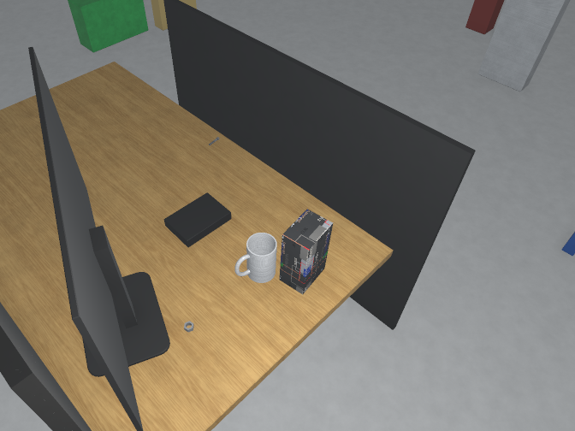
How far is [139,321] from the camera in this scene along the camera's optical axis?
99.7 centimetres

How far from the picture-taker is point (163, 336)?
3.208 feet

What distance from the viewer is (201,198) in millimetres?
1226

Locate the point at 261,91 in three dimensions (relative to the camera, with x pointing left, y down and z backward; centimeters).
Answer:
(9.2, -43.2, -163.5)

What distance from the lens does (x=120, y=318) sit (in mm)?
1000

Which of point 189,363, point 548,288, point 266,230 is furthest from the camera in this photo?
point 548,288

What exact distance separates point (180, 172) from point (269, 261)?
0.456 m

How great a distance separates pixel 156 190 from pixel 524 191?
1927 millimetres

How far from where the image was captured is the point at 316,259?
3.380ft

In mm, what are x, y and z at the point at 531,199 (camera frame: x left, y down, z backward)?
(-1200, -78, -2389)

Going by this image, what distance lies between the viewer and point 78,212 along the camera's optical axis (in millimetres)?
742

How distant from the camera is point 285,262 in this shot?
1036mm

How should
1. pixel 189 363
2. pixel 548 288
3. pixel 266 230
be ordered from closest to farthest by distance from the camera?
pixel 189 363, pixel 266 230, pixel 548 288

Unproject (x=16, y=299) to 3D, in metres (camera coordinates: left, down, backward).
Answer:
(0.613, 0.191, -1.026)

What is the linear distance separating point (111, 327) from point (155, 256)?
408 millimetres

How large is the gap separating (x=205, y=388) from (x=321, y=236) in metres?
0.383

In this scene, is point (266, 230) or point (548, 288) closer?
point (266, 230)

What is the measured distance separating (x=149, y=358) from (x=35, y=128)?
2.966ft

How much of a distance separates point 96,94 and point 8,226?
0.601 meters

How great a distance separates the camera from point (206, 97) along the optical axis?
189.9cm

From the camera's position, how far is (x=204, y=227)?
1.160m

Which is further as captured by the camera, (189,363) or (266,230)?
(266,230)
